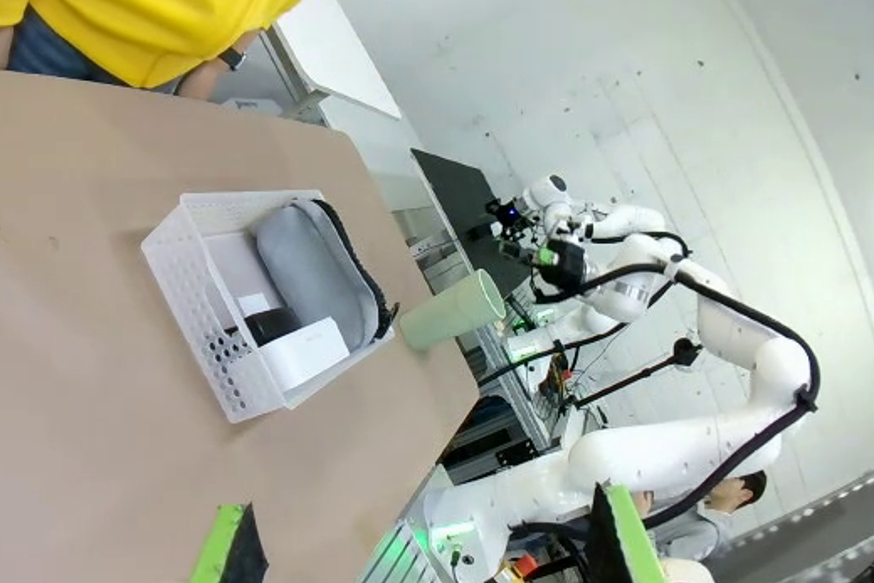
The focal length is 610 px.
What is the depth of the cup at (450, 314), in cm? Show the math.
Actual size ≈ 7.3 cm
Opposite edges: (440, 293), (460, 333)
Size in the image = √((460 - 440)² + (333 - 293)²) = 45 px
Depth = focal length · actual size / size in the image = 610 · 7.3 / 45 = 99.0 cm
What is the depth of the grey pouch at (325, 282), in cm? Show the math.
Actual size ≈ 18.5 cm
Opposite edges: (280, 210), (365, 345)
Size in the image = √((365 - 280)² + (345 - 210)²) = 160 px
Depth = focal length · actual size / size in the image = 610 · 18.5 / 160 = 70.5 cm
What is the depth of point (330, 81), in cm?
127.4
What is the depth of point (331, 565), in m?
0.58
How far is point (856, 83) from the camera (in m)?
1.84
